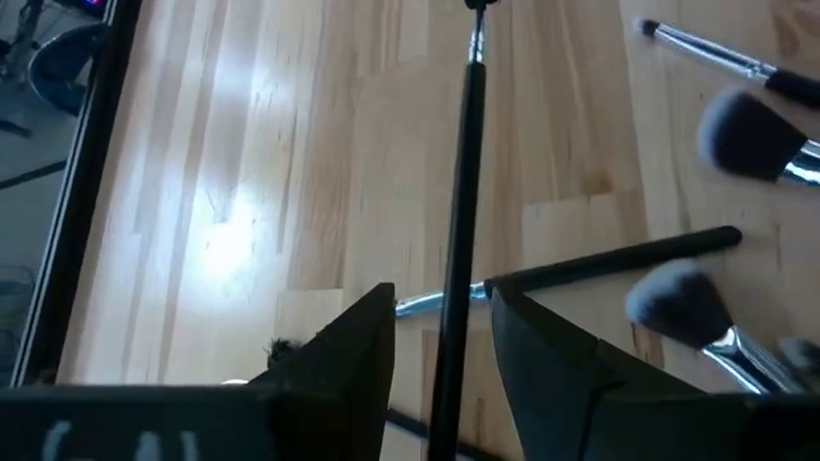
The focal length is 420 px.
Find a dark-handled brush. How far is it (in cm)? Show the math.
Pixel: (752, 145)
Endpoints: (754, 178), (768, 108)
Span in pixels = √((768 − 754)² + (178 − 108)²) = 71 px
Actual span ≈ 2.1 cm
Distance = focal length × actual span ÷ span in pixels = 420 × 2.1 ÷ 71 = 12.4 cm
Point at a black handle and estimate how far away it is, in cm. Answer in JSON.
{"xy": [796, 87], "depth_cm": 12.5}
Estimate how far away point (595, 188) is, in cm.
14.9
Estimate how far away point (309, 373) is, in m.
0.06
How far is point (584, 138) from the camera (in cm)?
15.5
